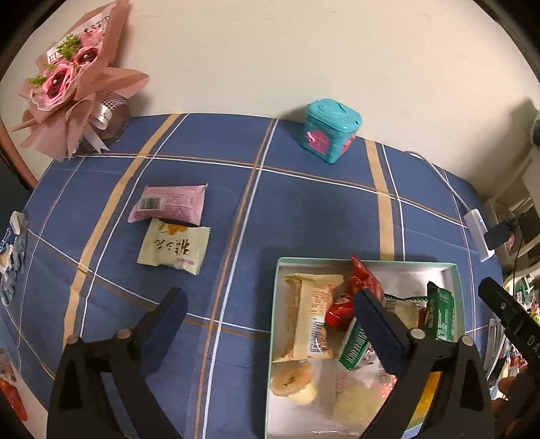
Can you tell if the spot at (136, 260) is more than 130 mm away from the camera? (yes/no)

Yes

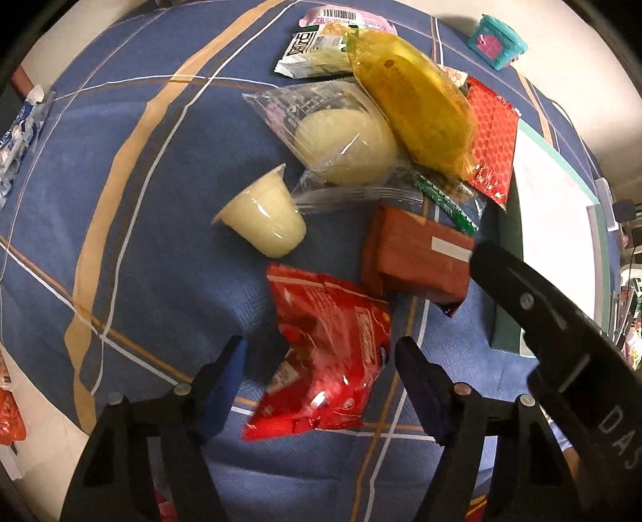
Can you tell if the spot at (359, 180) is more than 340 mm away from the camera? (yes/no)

No

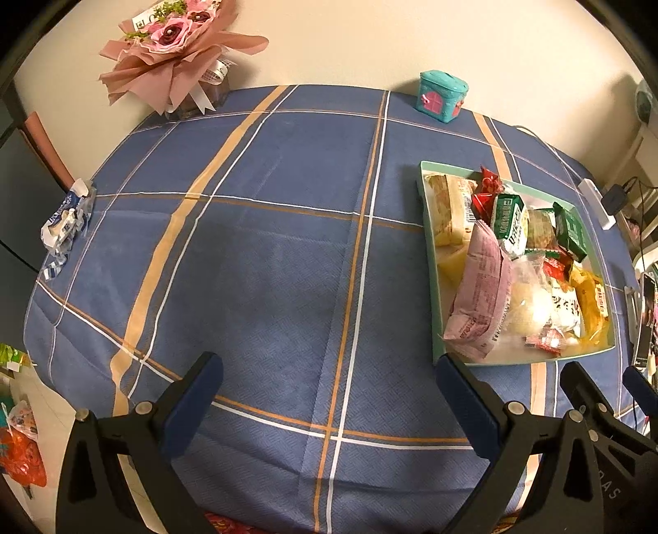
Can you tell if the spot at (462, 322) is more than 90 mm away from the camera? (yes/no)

Yes

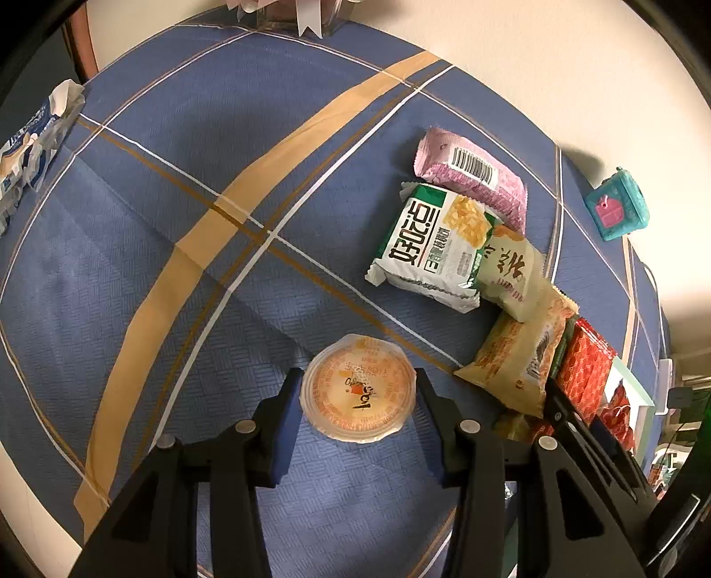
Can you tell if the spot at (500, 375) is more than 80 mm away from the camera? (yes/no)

Yes

